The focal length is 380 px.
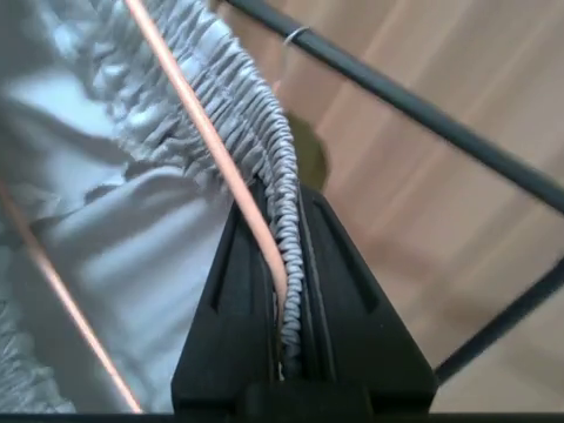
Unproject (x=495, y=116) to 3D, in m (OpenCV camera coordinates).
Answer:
(0.308, -0.138, 0.585)

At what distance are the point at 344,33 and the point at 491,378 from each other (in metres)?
0.709

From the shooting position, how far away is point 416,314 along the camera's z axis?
0.772 metres

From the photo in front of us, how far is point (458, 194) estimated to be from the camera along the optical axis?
25.35 inches

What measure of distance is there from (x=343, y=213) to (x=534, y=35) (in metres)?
0.369

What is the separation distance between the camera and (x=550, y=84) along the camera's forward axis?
0.552 metres

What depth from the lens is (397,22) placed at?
56.6 centimetres

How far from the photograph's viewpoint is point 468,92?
58.0cm

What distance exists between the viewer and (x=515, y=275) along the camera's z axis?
0.694 m

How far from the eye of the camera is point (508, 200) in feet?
2.054

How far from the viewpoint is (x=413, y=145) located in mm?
631

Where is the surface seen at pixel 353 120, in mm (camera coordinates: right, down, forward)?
(113, -149, 640)

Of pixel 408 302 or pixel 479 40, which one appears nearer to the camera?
pixel 479 40

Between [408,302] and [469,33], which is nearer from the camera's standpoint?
[469,33]

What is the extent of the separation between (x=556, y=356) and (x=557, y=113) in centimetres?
45.2

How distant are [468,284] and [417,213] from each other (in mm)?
173

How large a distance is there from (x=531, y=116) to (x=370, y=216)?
275 mm

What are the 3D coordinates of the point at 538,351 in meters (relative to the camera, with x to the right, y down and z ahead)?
(0.468, 0.258, 0.743)

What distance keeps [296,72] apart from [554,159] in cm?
39.9

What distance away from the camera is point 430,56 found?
1.878 ft
